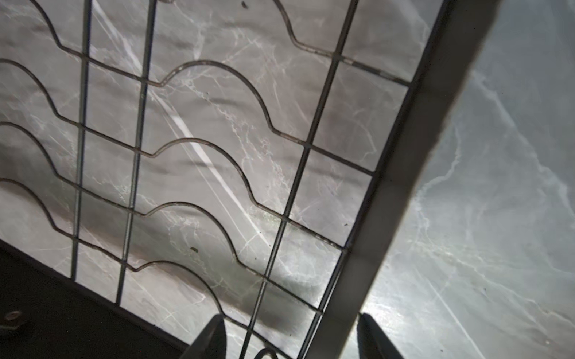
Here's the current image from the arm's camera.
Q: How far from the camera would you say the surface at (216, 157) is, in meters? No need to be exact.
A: 0.15 meters.
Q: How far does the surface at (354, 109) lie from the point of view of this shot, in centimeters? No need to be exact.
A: 13 centimeters.
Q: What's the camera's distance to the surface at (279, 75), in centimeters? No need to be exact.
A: 13 centimeters.
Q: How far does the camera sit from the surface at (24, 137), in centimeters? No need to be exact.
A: 19 centimeters.
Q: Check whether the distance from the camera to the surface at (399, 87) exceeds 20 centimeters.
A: No.
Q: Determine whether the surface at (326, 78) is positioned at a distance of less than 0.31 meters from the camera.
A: Yes.
